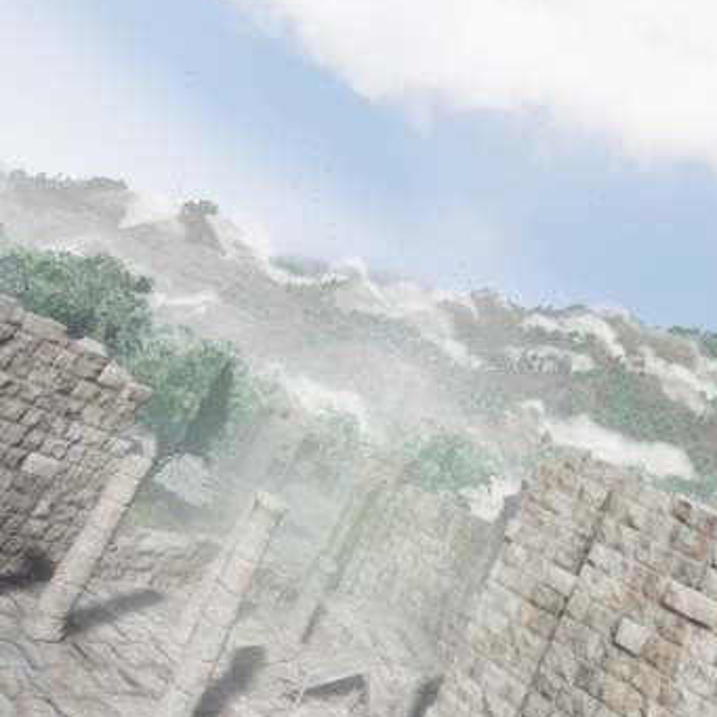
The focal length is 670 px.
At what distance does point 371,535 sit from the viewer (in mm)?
24169

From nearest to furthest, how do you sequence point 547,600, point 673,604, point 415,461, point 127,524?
point 673,604 < point 547,600 < point 415,461 < point 127,524

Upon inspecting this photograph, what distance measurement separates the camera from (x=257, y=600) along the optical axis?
21282 mm

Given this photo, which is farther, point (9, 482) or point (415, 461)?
point (415, 461)

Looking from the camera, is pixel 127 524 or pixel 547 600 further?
pixel 127 524

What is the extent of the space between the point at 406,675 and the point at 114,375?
1165 cm

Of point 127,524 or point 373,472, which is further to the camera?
point 127,524

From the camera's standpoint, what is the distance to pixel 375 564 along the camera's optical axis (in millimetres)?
23996

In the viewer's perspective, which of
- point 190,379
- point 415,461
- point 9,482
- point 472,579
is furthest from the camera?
point 190,379

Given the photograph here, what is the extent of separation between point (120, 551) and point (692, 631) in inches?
503

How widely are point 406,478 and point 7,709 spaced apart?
1624 cm

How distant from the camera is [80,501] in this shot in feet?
52.5

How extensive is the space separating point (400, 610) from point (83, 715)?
13182mm

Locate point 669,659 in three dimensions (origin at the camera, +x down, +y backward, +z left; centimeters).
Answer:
(443, -998, -467)

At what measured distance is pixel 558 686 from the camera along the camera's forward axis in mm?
10708

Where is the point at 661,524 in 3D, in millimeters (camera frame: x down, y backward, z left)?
(2646, -10590, -4907)

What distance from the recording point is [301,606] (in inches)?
742

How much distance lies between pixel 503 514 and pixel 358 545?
5124 cm

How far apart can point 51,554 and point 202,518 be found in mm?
22146

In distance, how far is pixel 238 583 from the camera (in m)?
11.1

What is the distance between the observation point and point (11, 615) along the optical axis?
13.5 meters

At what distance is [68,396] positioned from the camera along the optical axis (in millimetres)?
14972

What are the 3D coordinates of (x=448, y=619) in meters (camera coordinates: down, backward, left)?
(8.15, -22.02, -3.04)
